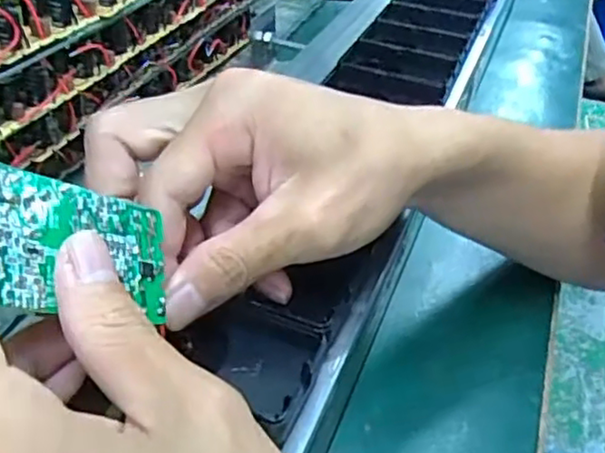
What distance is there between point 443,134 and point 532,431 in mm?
146

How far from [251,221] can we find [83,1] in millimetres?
190

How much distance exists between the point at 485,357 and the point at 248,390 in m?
0.157

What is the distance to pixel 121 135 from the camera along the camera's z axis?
0.234m

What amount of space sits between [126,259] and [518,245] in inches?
8.30

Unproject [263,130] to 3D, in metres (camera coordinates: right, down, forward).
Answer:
(-0.013, -0.033, 0.225)

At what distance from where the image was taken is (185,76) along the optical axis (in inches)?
18.94

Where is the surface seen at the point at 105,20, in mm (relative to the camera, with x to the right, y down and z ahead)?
(-105, -110, 355)

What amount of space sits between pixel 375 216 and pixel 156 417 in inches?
4.81

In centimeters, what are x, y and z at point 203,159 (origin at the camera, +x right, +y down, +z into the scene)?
(-3.3, -2.3, 22.2)

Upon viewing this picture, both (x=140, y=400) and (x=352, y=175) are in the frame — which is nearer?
(x=140, y=400)

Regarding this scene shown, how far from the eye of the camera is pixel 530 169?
0.979ft

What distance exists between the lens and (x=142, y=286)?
20.1cm

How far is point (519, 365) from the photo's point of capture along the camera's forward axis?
0.331 m

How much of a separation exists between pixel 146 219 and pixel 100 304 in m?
0.048

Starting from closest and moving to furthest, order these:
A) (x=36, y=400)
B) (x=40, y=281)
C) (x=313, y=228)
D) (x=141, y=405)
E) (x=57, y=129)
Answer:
(x=36, y=400)
(x=141, y=405)
(x=40, y=281)
(x=313, y=228)
(x=57, y=129)

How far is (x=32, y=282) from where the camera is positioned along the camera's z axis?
0.555ft

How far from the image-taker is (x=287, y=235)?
22.5 cm

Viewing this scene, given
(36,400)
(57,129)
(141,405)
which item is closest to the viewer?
(36,400)

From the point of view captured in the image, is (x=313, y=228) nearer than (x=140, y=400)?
No

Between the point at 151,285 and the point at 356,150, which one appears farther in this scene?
the point at 356,150

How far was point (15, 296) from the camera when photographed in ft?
0.538

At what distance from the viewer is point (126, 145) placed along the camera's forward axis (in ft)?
0.774
